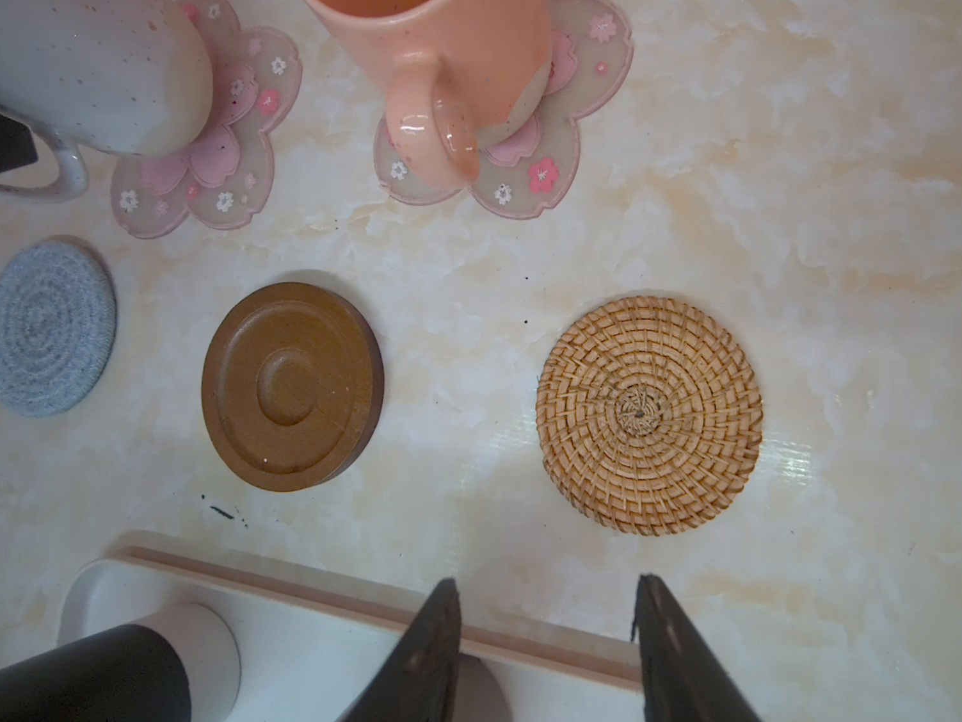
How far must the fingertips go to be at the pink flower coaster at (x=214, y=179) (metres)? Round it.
0.31

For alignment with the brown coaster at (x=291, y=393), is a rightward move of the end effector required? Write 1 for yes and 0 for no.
0

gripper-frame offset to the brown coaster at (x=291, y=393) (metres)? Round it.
0.14 to the left / 0.04 down / 0.15 forward

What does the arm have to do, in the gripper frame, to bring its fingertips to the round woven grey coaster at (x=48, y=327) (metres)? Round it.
0.32 to the left / 0.02 down / 0.20 forward

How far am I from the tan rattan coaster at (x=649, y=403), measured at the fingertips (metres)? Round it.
0.13

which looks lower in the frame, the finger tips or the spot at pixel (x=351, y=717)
the spot at pixel (x=351, y=717)

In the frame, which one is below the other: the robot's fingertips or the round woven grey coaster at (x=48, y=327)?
the robot's fingertips

